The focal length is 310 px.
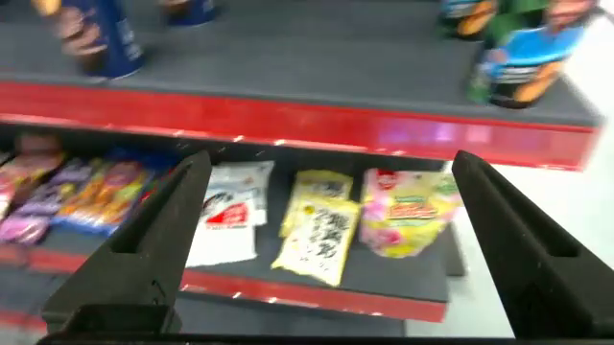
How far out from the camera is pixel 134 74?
0.333 meters

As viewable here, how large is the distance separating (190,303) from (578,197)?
5.075 feet

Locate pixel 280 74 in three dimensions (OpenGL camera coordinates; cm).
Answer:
(-3.0, 10.5, -32.8)

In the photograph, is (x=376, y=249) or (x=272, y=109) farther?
(x=376, y=249)

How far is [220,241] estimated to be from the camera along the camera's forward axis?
0.651 metres

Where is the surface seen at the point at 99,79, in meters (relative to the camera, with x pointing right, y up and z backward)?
(-0.213, 0.098, -0.316)

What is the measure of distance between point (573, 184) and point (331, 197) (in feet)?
3.963

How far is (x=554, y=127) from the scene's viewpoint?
0.275 metres

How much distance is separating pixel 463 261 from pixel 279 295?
0.842 metres

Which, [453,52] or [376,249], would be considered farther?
[376,249]

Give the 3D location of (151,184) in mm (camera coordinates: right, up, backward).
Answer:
(-381, -22, -755)

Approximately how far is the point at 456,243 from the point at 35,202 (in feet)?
4.330

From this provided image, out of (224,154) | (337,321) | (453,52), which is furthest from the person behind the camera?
(337,321)

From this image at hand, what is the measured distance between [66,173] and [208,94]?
72.9cm

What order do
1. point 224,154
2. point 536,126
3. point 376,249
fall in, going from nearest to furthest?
1. point 536,126
2. point 376,249
3. point 224,154

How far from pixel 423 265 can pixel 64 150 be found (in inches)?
38.84

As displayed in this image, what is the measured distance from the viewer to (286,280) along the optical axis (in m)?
0.619

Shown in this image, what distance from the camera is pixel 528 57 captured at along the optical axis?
0.820 feet

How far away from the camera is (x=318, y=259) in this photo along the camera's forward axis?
2.057 feet

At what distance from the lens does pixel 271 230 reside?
0.696 meters

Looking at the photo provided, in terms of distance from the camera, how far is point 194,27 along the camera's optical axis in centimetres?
42.9

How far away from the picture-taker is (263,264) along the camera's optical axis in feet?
2.102

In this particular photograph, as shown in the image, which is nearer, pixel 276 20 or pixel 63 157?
pixel 276 20
